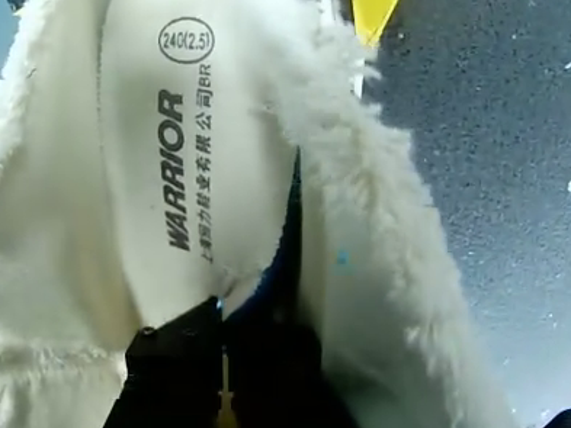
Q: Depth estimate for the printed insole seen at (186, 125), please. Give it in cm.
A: around 6.9 cm
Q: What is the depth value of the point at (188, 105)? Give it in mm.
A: around 67 mm
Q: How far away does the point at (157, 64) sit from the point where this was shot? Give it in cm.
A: around 6.2 cm
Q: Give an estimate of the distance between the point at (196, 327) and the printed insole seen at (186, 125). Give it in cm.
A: around 5.7 cm
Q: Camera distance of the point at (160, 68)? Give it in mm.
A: around 62 mm
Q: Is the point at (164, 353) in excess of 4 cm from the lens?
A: yes
